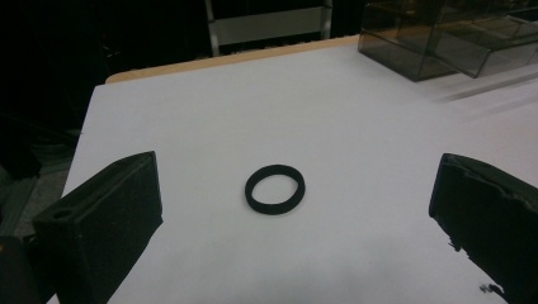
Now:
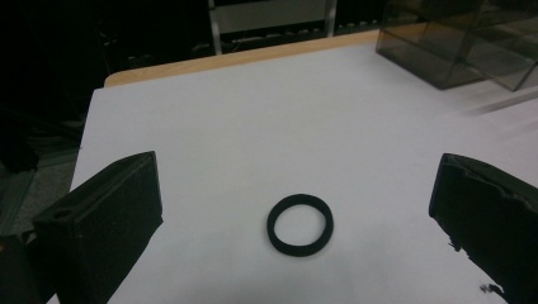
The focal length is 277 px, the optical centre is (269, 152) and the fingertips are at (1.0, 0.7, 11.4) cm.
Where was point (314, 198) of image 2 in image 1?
[288, 168]
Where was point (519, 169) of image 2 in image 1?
[479, 144]
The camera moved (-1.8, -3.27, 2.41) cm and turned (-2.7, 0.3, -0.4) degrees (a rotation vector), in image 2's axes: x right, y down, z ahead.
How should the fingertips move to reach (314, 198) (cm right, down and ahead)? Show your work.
In image 1: (288, 168)
Lens distortion: small
With the camera's turn undone = (288, 168) rotated by (2.7, -0.3, 0.4) degrees = (286, 155)
Shift in y = 155 - 198 = -43 px
Pixels from centre = 155 - 152 = 3 px
Depth = (focal length × move down - pixels from centre × move ahead) / shift = (277 × (-3.27) - 3 × 2.41) / (-43) = (-905.79 - 7.23) / (-43) = -913.02 / (-43) = 21.2 cm
Right of the camera = (x - centre x) × depth / focal length = (314 - 269) × 21.2 / 277 = 3.4 cm
Down from the camera = (y - centre y) × depth / focal length = (198 - 152) × 21.2 / 277 = 3.5 cm
From the fingertips = (right, down, depth) - fingertips = (3.4, 3.5, 21.2) - (1.0, 0.7, 11.4) = (2.4, 2.8, 9.8) cm
Is that point where the fingertips would close? no
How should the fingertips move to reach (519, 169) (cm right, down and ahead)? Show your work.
In image 1: (479, 144)
Lens distortion: small
With the camera's turn undone = (479, 144) rotated by (2.7, -0.3, 0.4) degrees = (477, 132)
Shift in x = 477 - 519 = -42 px
Pixels from centre = 477 - 269 = 208 px
Depth = (focal length × move right - pixels from centre × move ahead) / shift = (277 × (-1.8) - 208 × 2.41) / (-42) = (-498.6 - 501.28) / (-42) = -999.88 / (-42) = 23.8 cm
Right of the camera ≈ 21.8 cm
Down from the camera ≈ 1.5 cm
From the fingertips = (right, down, depth) - fingertips = (21.8, 1.5, 23.8) - (1.0, 0.7, 11.4) = (20.8, 0.8, 12.4) cm
Is that point where the fingertips would close? no
